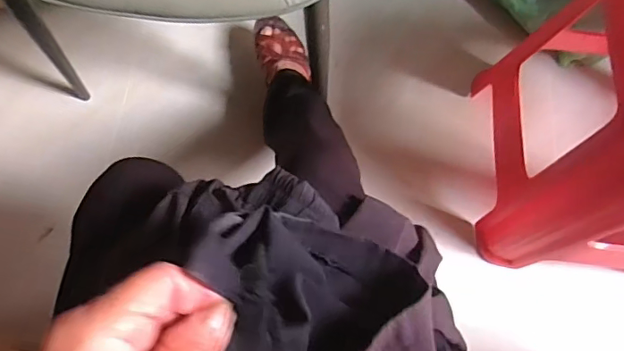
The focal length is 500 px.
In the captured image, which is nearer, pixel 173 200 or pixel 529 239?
pixel 173 200

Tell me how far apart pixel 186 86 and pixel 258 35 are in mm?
171

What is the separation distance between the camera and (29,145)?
2.811 feet

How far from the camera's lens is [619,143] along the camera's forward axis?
0.535 m

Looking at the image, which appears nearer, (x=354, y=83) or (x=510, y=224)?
(x=510, y=224)

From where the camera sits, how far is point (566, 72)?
927mm

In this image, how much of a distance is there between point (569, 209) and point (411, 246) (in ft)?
1.028

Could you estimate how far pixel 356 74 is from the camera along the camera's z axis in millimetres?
922

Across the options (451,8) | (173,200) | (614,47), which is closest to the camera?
(173,200)

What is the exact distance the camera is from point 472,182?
0.888 m

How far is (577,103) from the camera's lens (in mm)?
894

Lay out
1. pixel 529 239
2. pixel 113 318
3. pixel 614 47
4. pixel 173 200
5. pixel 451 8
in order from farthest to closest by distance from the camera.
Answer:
pixel 451 8 > pixel 529 239 > pixel 614 47 > pixel 173 200 > pixel 113 318

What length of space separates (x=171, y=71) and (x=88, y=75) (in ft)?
0.461

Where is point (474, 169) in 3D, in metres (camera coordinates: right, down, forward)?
(0.291, -0.013, 0.889)

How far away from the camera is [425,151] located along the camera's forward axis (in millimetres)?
918

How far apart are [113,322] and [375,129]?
30.13 inches

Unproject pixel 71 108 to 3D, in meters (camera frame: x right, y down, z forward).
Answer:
(-0.421, -0.119, 0.870)

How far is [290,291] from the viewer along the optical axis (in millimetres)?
267

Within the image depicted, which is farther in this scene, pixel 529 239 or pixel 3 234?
pixel 3 234

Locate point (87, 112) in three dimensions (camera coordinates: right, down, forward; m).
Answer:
(-0.395, -0.113, 0.872)

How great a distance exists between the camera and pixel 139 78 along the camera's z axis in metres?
0.881

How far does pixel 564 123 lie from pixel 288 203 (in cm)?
71.3

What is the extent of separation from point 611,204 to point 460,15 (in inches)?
19.86
